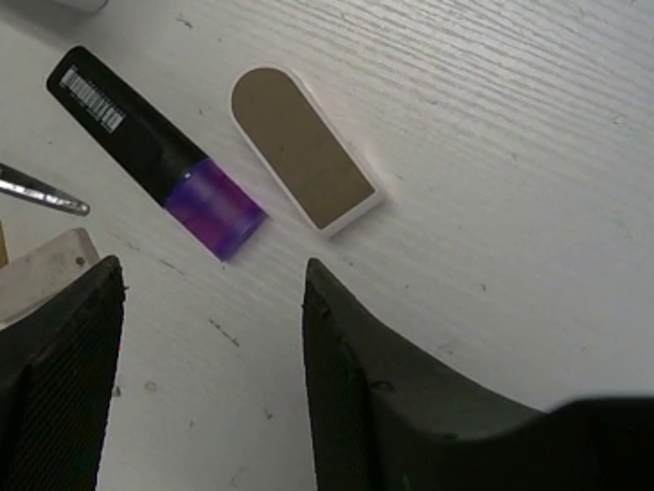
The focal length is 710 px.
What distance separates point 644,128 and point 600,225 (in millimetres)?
37

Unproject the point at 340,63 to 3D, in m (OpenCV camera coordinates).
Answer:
(0.005, -0.070, 0.268)

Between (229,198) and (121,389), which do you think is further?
(121,389)

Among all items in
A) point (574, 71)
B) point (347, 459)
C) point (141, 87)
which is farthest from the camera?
point (141, 87)

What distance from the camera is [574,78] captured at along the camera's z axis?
0.258 meters

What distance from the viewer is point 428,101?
0.870 feet

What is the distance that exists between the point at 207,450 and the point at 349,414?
224 mm

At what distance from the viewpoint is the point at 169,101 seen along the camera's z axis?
0.279 m

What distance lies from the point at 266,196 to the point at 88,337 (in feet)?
0.559

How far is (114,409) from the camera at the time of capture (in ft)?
0.973

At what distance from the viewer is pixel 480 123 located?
0.865 ft

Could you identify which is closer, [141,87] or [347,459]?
[347,459]

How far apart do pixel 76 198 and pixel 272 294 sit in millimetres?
93

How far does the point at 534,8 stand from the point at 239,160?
4.81 inches

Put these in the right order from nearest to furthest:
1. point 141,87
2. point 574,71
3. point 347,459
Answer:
point 347,459 < point 574,71 < point 141,87

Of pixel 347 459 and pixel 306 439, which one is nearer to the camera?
pixel 347 459

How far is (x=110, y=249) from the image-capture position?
0.947ft

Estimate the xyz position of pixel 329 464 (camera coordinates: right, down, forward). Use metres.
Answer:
(0.000, 0.031, 0.103)

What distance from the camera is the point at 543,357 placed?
0.885 ft

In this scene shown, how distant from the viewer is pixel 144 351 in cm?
29.2

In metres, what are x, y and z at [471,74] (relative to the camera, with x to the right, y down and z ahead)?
(0.053, -0.063, 0.262)

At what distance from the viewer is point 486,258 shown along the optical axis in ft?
0.882

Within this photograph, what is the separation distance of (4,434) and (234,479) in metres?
0.233
